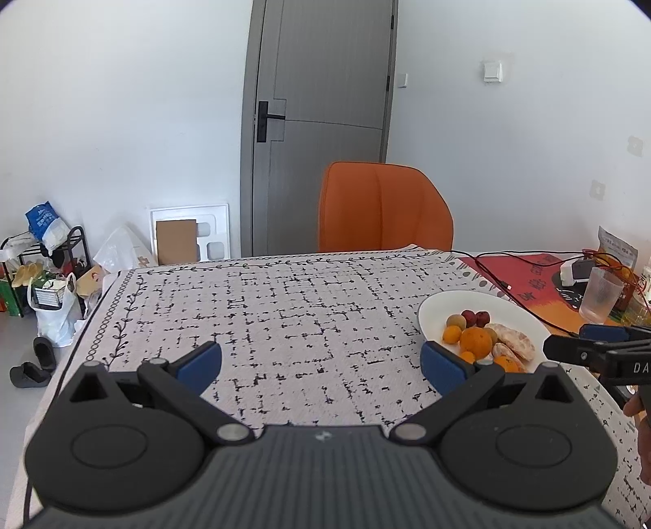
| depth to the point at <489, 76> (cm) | 89.1 |
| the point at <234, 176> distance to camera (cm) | 158.9 |
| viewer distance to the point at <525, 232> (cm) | 90.5 |
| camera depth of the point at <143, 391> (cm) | 7.8 |
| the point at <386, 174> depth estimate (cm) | 91.5 |
